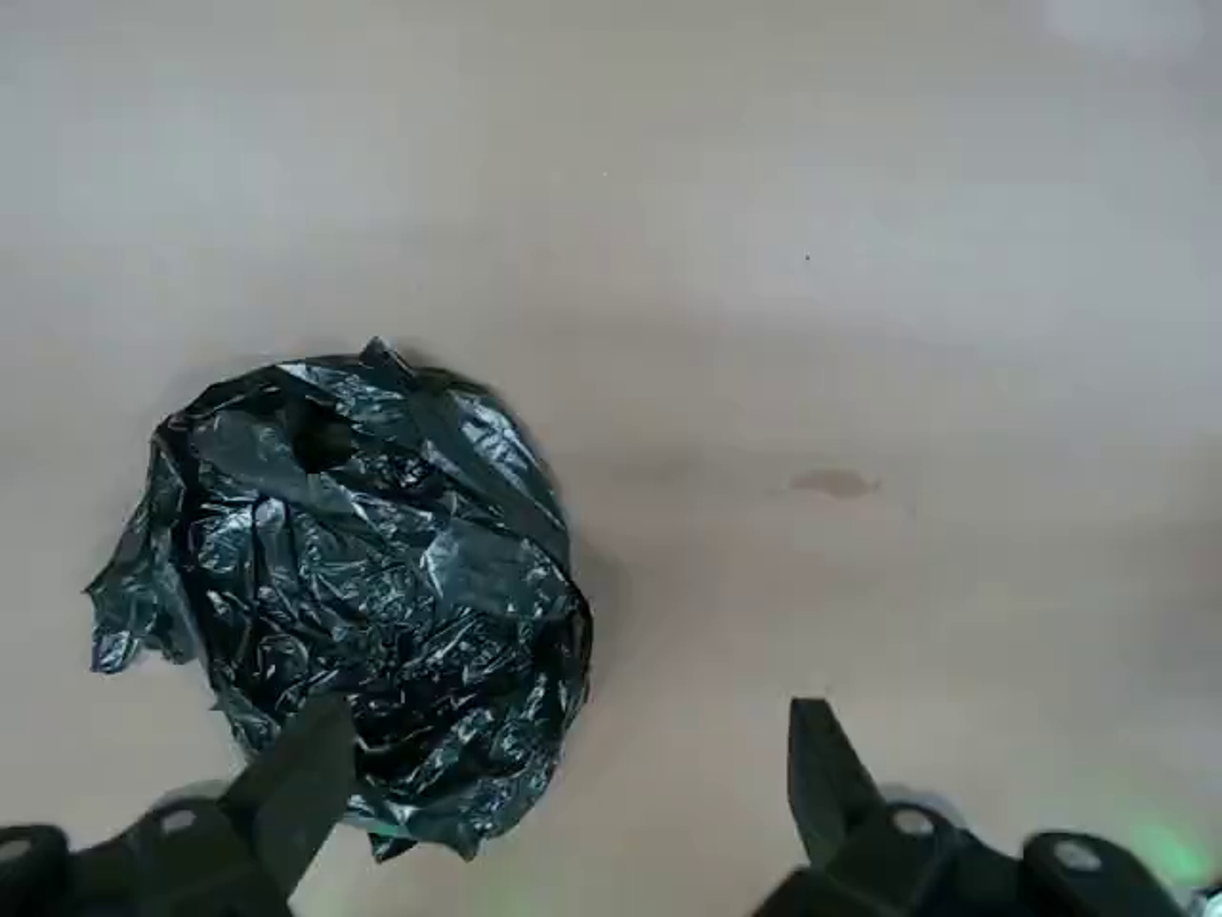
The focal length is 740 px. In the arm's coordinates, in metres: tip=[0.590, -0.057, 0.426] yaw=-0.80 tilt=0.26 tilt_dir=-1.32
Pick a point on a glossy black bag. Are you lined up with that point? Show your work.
Glossy black bag: at (422, 554)
Spot straight below the gripper: (484, 401)
Gap right in the image ~ -0.046 m
Gap up in the image ~ -0.078 m
Image right, in the arm's axes = (cos(yaw), sin(yaw)) = (cos(-0.80), sin(-0.80)) = (0.697, -0.717)
Image up, in the arm's axes = (-sin(yaw), cos(yaw)) = (0.717, 0.697)
Move = gap right * image right + gap up * image up = -0.046 * (0.697, -0.717) + (-0.078) * (0.717, 0.697) = (-0.088, -0.021) m
Goal = tip + move = (0.590, -0.057) + (-0.088, -0.021) = (0.502, -0.078) m
Distance to move = sqrt((-0.088)**2 + (-0.021)**2) = 0.090 m
Lined up (within 0.02 m)? 0.090 >= 0.02, so no
